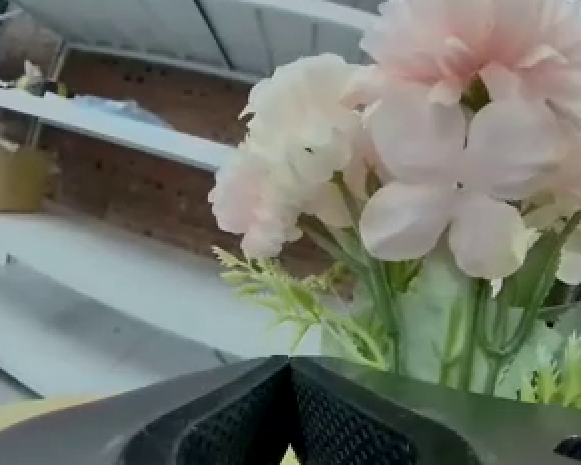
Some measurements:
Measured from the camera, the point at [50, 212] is 112.2 cm away.
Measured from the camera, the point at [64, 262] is 74.7 cm away.
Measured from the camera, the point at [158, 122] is 83.1 cm away.
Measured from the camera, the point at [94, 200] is 133.1 cm away.
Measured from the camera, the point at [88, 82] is 127.5 cm away.
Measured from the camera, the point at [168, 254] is 120.8 cm away.
